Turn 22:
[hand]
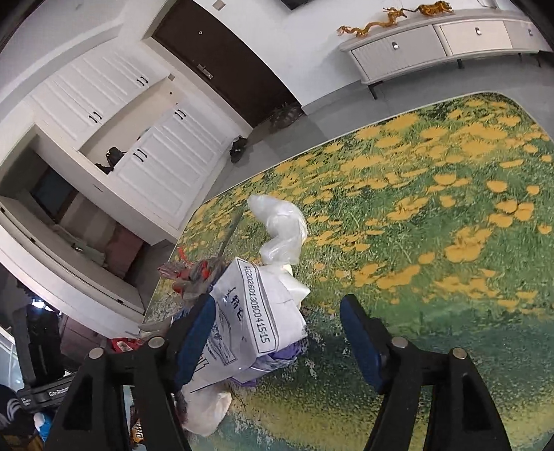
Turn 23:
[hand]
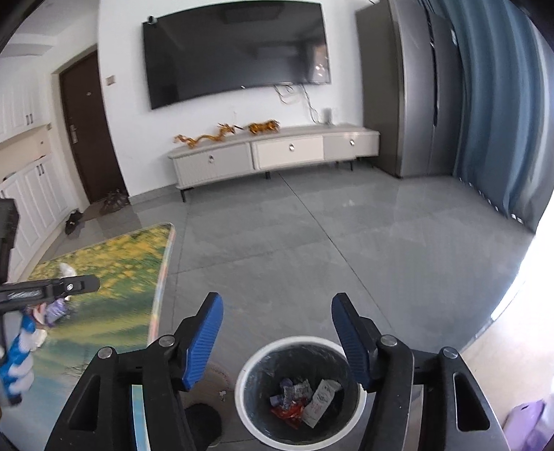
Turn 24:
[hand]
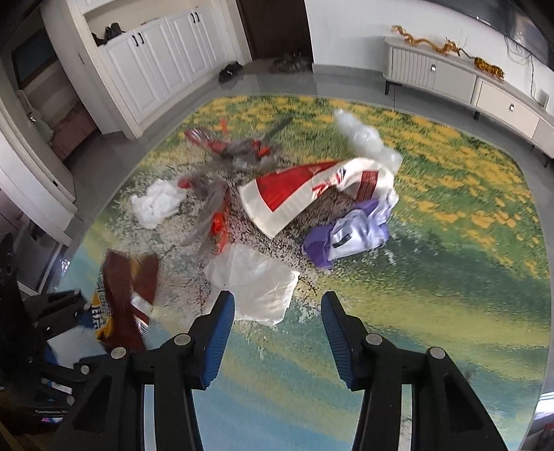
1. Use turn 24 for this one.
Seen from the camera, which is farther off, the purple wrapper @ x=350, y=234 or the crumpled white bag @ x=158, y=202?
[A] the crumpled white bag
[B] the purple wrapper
[A]
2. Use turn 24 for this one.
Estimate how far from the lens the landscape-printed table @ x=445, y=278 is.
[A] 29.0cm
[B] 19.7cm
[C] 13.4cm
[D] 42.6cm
[C]
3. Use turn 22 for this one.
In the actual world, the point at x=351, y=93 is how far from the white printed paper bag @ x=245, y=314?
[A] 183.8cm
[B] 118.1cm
[A]
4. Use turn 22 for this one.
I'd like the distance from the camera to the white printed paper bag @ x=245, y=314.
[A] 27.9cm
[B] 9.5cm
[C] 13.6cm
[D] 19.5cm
[B]
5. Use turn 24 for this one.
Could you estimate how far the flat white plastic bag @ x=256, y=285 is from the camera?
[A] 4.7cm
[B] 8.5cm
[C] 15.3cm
[C]
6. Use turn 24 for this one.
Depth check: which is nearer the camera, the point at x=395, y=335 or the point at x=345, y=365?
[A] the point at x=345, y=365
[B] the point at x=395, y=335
[A]
